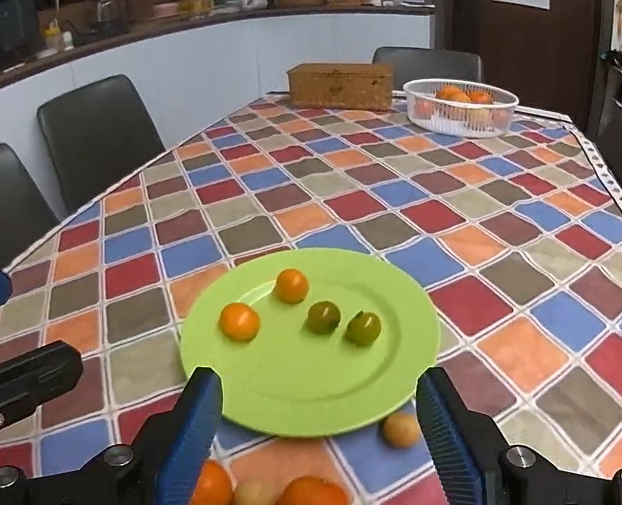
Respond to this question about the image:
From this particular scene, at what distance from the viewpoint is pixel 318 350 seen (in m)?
0.341

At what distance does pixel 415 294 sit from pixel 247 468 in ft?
0.691

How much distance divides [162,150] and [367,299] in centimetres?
109.9

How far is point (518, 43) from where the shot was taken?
1909 millimetres

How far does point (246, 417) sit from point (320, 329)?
0.106 m

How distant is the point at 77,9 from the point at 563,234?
1841 mm

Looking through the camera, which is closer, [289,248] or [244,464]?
[244,464]

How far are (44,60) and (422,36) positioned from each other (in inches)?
62.42

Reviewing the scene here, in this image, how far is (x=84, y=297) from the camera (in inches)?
16.77

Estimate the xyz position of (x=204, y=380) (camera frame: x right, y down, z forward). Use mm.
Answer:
(-31, 36, 112)

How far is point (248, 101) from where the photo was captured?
1.991 m

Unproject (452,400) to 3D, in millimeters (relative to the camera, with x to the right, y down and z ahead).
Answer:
(37, 39, 99)

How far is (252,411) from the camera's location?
0.911 ft

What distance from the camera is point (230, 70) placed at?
1.789 m

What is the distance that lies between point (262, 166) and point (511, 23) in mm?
2020

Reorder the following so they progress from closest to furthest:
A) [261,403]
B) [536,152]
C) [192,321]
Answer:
1. [261,403]
2. [192,321]
3. [536,152]

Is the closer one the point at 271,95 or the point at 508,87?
the point at 271,95

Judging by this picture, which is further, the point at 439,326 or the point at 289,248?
the point at 289,248

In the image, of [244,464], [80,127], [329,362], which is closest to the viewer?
[244,464]

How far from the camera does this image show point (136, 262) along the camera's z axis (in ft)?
1.564

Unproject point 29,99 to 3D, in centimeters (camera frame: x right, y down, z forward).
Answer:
(-77.6, -42.7, 89.4)

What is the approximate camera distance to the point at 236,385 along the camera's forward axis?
30.4 centimetres

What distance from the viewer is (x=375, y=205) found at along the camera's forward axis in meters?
0.556
